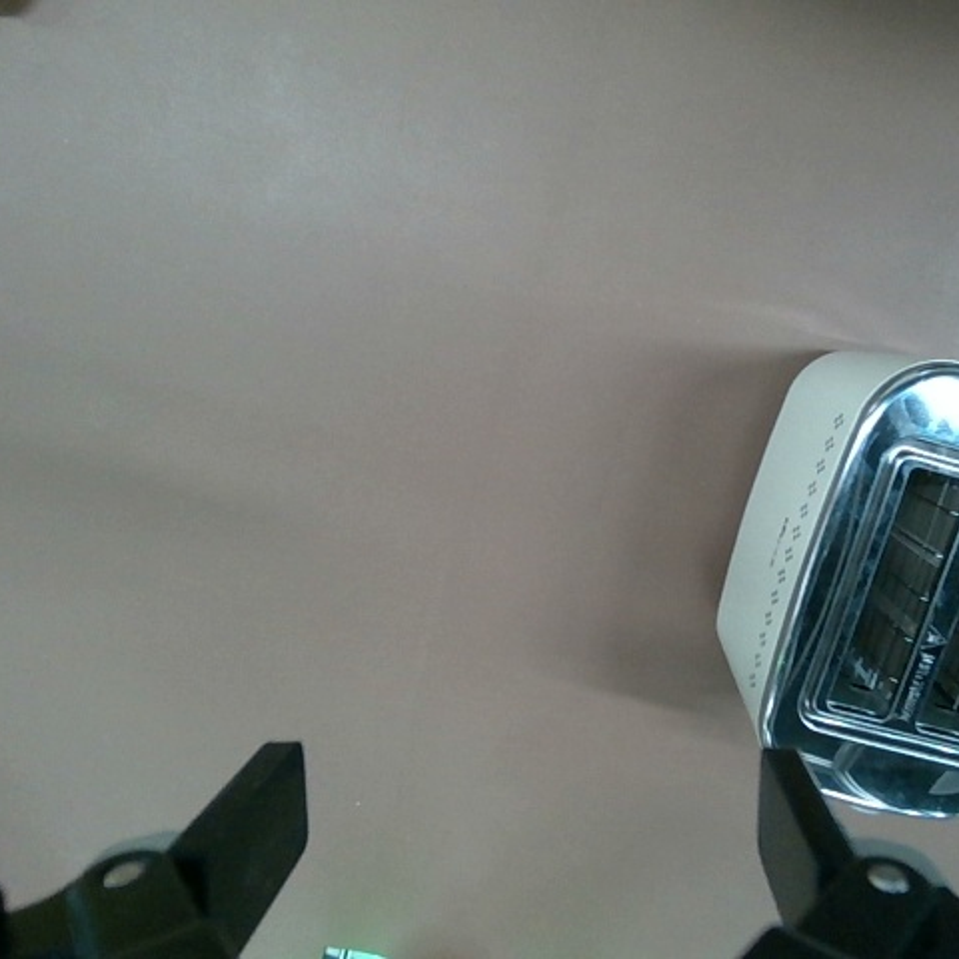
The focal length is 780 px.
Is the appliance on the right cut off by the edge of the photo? Yes, its right side runs out of the frame.
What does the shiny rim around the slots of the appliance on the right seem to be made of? Polished, chrome-like metal
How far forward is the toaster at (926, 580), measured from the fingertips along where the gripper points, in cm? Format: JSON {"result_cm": 25}
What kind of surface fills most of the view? It is a plain, smooth, brownish-grey surface with a soft sheen.
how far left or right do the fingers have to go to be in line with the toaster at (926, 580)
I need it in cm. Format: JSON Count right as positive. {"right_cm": 20}
